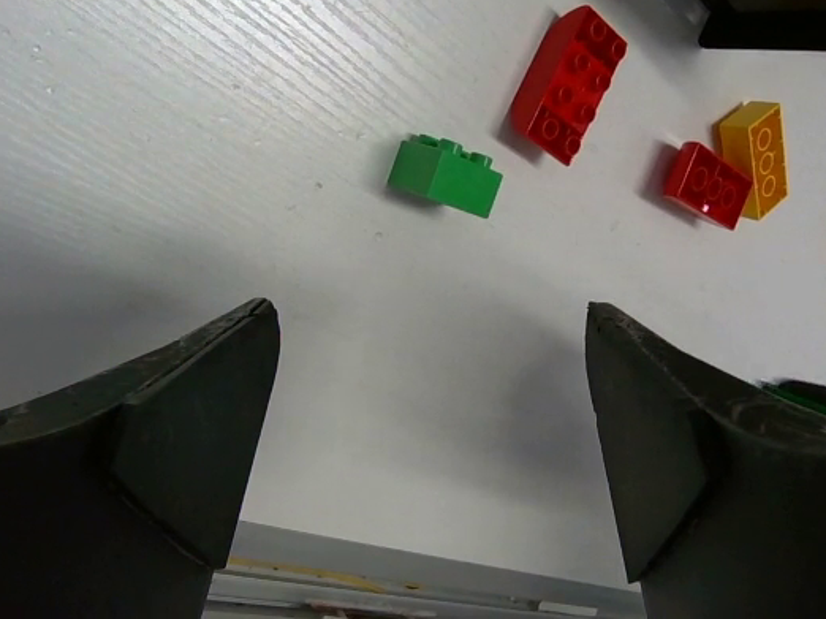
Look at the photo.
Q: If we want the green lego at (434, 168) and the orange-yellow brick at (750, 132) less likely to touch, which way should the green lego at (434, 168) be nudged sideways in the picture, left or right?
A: Left.
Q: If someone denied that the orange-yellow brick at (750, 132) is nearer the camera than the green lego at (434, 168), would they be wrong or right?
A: Right.
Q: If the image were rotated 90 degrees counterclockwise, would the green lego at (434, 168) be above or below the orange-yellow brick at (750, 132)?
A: Below.
